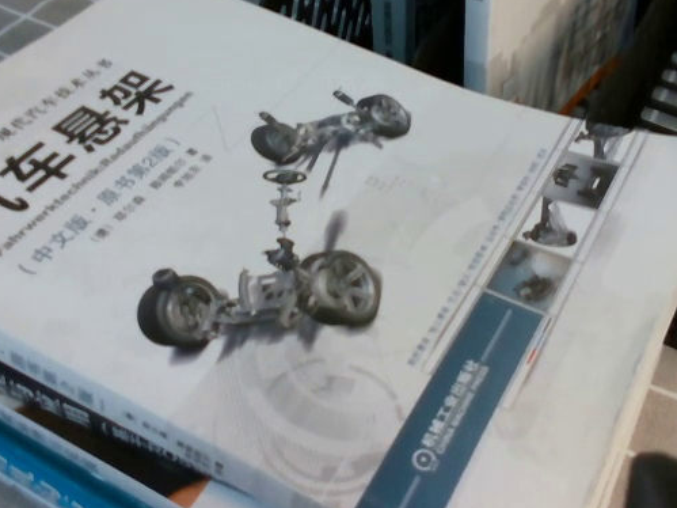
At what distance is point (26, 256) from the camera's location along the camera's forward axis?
0.271 metres

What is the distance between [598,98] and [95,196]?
0.745ft

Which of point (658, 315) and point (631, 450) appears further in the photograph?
point (631, 450)

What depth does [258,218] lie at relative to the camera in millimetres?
288

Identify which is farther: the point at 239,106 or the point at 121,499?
the point at 239,106

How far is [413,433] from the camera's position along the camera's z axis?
0.759 ft

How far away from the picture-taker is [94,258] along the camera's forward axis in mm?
272

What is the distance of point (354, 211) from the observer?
29.2 centimetres

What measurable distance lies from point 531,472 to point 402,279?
3.04 inches

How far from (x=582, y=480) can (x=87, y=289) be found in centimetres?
16.0

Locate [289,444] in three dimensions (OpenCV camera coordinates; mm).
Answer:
(-14, 54, 229)

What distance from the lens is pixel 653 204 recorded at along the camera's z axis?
11.43 inches

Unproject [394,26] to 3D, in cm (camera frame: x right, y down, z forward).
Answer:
(3.0, -12.1, 44.7)

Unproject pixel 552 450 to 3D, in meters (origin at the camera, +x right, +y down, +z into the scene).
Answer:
(0.060, 0.055, 0.228)

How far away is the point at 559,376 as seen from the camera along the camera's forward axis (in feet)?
0.803

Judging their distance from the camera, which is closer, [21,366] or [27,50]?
[21,366]

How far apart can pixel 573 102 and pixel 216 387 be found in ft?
1.219

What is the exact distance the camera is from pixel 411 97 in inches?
13.31

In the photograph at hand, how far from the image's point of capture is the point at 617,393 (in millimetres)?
240

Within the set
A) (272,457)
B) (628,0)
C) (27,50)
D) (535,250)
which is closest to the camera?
(272,457)

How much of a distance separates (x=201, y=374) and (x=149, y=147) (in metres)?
0.103

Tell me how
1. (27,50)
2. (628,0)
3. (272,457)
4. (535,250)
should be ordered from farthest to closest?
(628,0)
(27,50)
(535,250)
(272,457)
